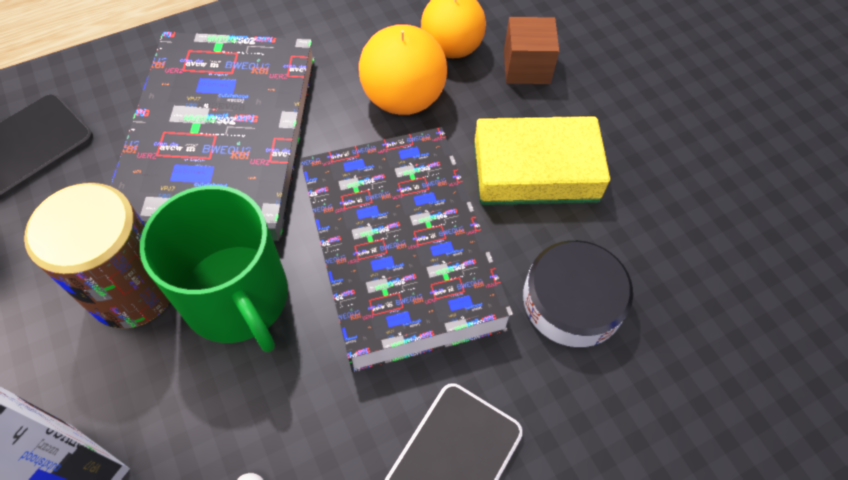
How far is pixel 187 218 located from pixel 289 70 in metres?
0.21

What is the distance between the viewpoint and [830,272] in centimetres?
58.3

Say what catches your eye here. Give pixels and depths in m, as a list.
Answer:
- block (530,50): 0.644 m
- sponge (540,161): 0.591 m

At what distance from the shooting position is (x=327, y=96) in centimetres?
67.1

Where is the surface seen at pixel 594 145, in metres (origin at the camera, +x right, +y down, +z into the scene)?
(0.154, -0.085, 0.601)

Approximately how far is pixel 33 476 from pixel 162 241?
0.18 m

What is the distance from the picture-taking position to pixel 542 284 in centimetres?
53.4

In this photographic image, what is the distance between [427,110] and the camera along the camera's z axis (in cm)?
66.4

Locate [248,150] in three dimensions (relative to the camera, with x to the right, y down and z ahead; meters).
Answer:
(-0.160, -0.081, 0.605)

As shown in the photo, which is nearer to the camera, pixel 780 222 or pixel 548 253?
pixel 548 253

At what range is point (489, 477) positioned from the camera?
48.7cm

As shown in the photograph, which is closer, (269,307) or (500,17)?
(269,307)

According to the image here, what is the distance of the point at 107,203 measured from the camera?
0.48 metres

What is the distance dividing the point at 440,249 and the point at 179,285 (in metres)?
0.22

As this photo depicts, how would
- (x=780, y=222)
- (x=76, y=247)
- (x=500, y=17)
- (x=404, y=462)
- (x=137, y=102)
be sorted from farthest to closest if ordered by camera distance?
(x=500, y=17) → (x=137, y=102) → (x=780, y=222) → (x=404, y=462) → (x=76, y=247)

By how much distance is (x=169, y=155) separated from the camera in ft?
1.97

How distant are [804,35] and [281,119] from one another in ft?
1.86

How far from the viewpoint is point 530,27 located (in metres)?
0.66
